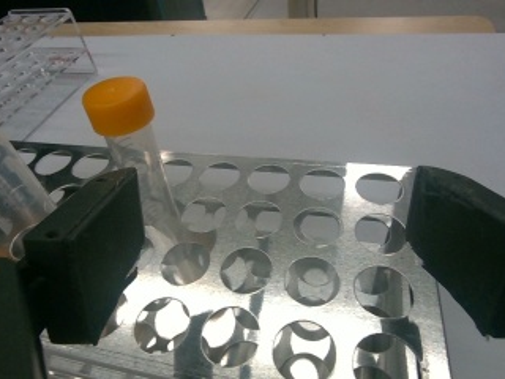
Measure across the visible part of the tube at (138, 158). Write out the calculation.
Real size ≈ 6.2 cm
Opposite edges: (109, 80), (167, 235)
Size in the image = √((167 - 109)² + (235 - 80)²) = 165 px
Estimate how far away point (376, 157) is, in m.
0.26
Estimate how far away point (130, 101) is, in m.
0.11
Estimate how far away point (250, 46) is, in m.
0.41
